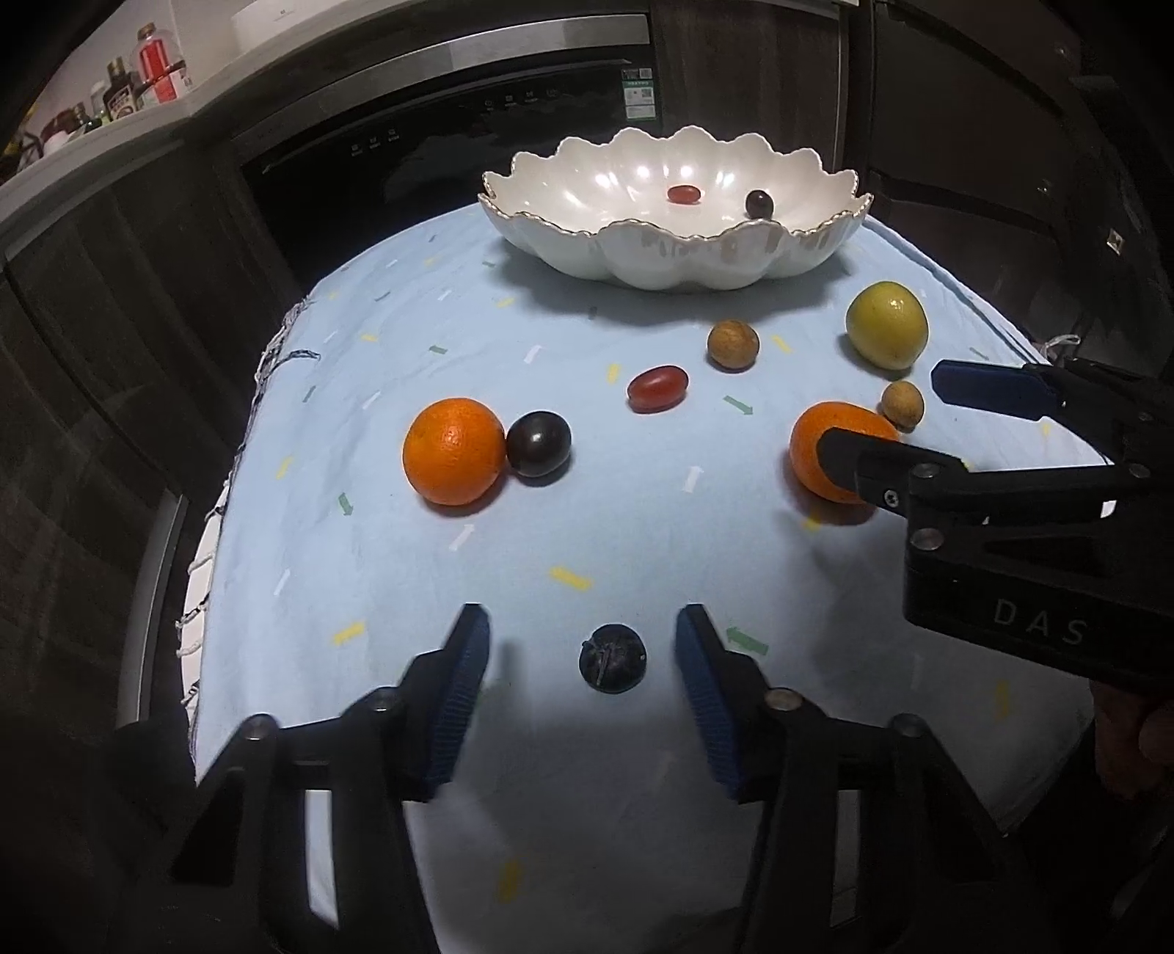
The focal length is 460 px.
[request] Measuring horizontal pixel position from the image's left edge, is the yellow-green fruit at (886, 323) nearer to that edge than the red oval fruit at (658, 389)?
[reply] no
[request] Which side of the yellow-green fruit at (886, 323) do I nudge, left or right, so it ends up farther from the middle of the image?
[reply] left
